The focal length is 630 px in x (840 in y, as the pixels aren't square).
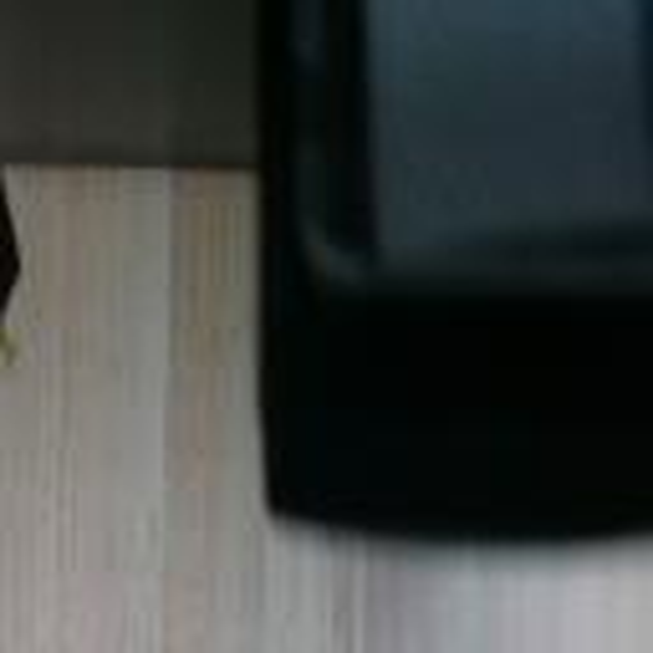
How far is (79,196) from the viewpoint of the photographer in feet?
0.58

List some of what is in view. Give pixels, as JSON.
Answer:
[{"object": "fryer", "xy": [461, 334]}]

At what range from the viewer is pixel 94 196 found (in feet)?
0.58

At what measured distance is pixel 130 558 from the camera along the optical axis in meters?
0.18

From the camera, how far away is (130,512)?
178mm

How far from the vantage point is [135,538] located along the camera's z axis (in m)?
0.18
